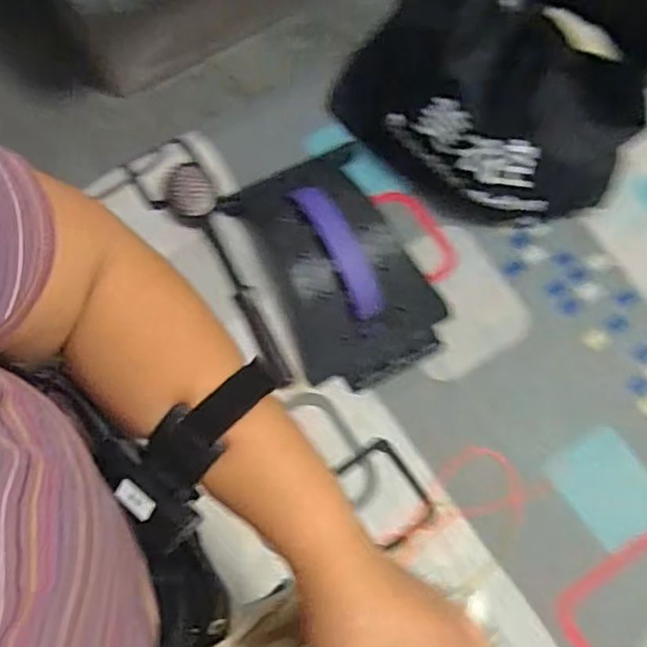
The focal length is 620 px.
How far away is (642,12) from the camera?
0.82 meters

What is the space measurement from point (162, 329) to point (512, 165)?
2.216ft

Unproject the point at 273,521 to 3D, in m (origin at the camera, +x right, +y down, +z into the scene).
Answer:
(-0.026, 0.102, 0.314)

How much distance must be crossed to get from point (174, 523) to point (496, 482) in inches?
24.51

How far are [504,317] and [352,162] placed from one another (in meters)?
0.33

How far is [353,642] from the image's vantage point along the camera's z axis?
30.2 cm

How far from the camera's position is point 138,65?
169.0 cm

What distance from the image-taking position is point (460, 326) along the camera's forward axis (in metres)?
0.92

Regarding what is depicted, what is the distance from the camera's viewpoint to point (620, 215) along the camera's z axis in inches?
39.59

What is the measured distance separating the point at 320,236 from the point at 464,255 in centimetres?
23.6

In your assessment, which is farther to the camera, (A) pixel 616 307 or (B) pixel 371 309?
(A) pixel 616 307

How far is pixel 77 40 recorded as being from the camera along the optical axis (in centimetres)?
166.3

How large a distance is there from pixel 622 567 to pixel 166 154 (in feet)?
2.93

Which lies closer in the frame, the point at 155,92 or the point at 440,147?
the point at 440,147

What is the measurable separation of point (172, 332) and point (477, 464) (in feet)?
2.09

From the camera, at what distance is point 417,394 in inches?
35.16

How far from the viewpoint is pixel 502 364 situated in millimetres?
925

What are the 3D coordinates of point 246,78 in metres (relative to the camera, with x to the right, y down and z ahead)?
(-0.210, -0.653, 1.673)

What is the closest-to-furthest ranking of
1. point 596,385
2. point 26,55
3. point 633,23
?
point 633,23
point 596,385
point 26,55

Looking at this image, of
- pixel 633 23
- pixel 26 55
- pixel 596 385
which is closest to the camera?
pixel 633 23

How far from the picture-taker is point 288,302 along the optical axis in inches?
34.36

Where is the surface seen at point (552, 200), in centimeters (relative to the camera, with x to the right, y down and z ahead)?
(31.7, -17.2, 92.0)

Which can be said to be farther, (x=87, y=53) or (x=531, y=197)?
(x=87, y=53)
